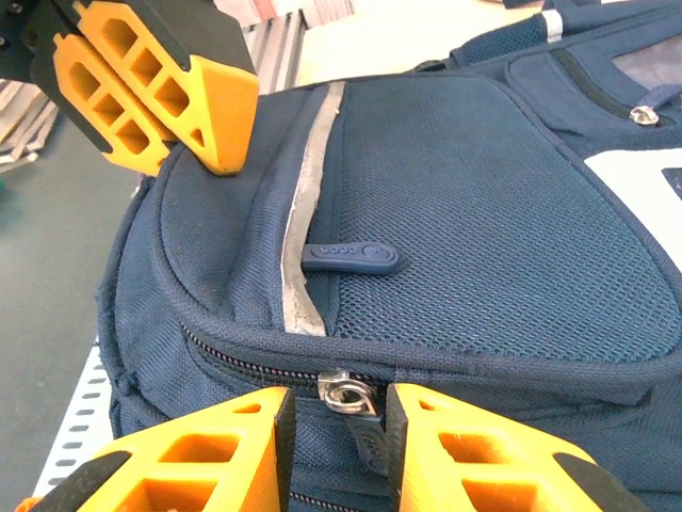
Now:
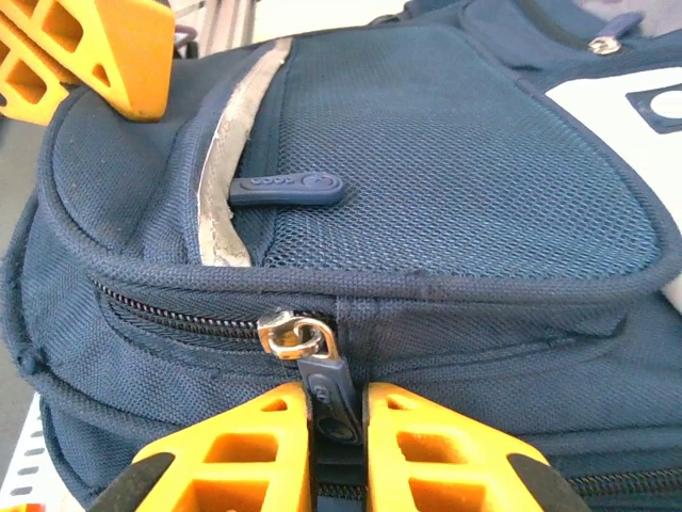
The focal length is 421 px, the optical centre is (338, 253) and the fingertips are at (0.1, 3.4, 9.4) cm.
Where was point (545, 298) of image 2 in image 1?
[576, 378]
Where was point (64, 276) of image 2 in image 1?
[153, 311]
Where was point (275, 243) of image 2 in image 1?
[342, 309]
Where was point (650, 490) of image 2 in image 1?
out of view
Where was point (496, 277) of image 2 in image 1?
[534, 357]
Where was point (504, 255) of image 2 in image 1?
[542, 330]
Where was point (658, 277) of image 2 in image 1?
[679, 364]
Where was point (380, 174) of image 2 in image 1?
[430, 248]
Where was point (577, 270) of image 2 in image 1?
[607, 351]
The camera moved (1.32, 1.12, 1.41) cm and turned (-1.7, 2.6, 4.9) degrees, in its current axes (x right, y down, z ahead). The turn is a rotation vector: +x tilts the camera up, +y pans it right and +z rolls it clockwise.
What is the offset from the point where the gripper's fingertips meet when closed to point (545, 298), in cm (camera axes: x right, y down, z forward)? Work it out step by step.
Match in image 1: (576, 378)
Lens distortion: small
Without the rotation = (576, 378) rotated by (1.7, -2.6, -4.9) degrees = (559, 342)
Shift in y = 342 - 298 = 44 px
Pixels from centre = 342 - 253 = 89 px
Depth = (focal length × move down - pixels from centre × move ahead) / shift = (421 × 1.12 - 89 × 1.41) / 44 = (471.52 - 125.49) / 44 = 346.03 / 44 = 7.9 cm
Right of the camera = (x - centre x) × depth / focal length = (545 - 338) × 7.9 / 421 = 3.9 cm
Down from the camera = (y - centre y) × depth / focal length = (298 - 253) × 7.9 / 421 = 0.8 cm
From the fingertips = (right, down, depth) - fingertips = (3.9, 0.8, 7.9) - (0.1, 3.4, 9.4) = (3.8, -2.6, -1.5) cm
If I closed now, would that point be between the fingertips? no
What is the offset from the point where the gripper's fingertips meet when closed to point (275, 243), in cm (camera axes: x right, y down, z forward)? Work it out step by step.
Match in image 1: (342, 309)
Lens distortion: small
Without the rotation = (342, 309) rotated by (1.7, -2.6, -4.9) degrees = (327, 297)
Shift in y = 297 - 243 = 54 px
Pixels from centre = 297 - 253 = 44 px
Depth = (focal length × move down - pixels from centre × move ahead) / shift = (421 × 1.12 - 44 × 1.41) / 54 = (471.52 - 62.04) / 54 = 409.48 / 54 = 7.6 cm
Right of the camera = (x - centre x) × depth / focal length = (275 - 338) × 7.6 / 421 = -1.1 cm
Down from the camera = (y - centre y) × depth / focal length = (243 - 253) × 7.6 / 421 = -0.2 cm
From the fingertips = (right, down, depth) - fingertips = (-1.1, -0.2, 7.6) - (0.1, 3.4, 9.4) = (-1.2, -3.6, -1.8) cm
If I closed now, would that point be between the fingertips? no
